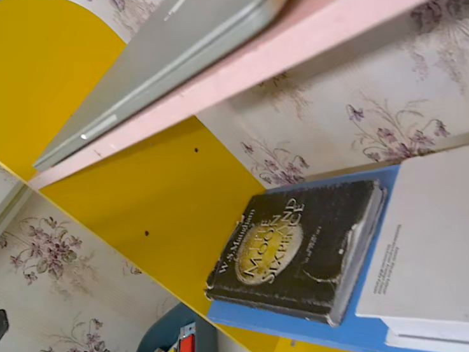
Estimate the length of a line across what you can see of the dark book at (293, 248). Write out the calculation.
Actual size ~ 14.9 cm
Edge pixels: (280, 311), (307, 187)
Size in pixels = sqrt((307 - 280)**2 + (311 - 187)**2) = 127 px
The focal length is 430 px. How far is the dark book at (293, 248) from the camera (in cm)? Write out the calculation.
Distance = focal length * actual size / size in pixels = 430 * 14.9 / 127 = 50.4 cm
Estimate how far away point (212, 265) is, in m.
0.577
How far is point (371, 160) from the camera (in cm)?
56.3
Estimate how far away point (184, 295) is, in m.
0.548
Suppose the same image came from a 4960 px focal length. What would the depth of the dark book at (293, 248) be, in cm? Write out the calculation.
Distance = focal length * actual size / size in pixels = 4960 * 14.9 / 127 = 581.9 cm
